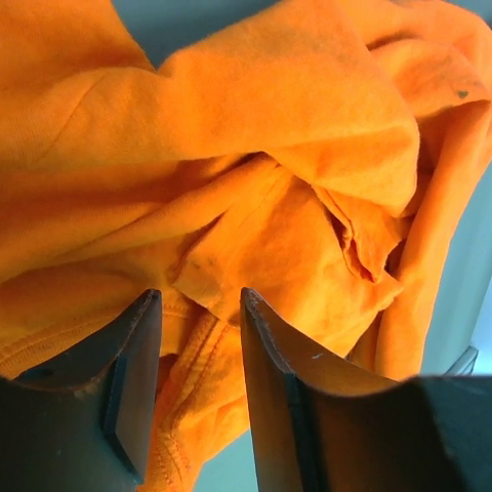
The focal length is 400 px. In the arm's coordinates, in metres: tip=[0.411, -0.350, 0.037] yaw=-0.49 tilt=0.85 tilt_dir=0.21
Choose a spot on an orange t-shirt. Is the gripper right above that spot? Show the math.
Orange t-shirt: at (171, 154)
Spot straight below the gripper: (194, 295)
Error right in the image ~ -0.021 m
Error up in the image ~ 0.056 m
Image right, in the arm's axes = (cos(yaw), sin(yaw)) = (cos(-0.49), sin(-0.49)) = (0.882, -0.471)
Image up, in the arm's axes = (-sin(yaw), cos(yaw)) = (0.471, 0.882)
Move = error right * image right + error up * image up = -0.021 * (0.882, -0.471) + 0.056 * (0.471, 0.882) = (0.008, 0.059) m
Goal = tip + move = (0.411, -0.350) + (0.008, 0.059) = (0.419, -0.291) m
Length of the move = sqrt(0.008**2 + 0.059**2) = 0.060 m
Lined up (within 0.02 m)? 0.060 >= 0.02, so no
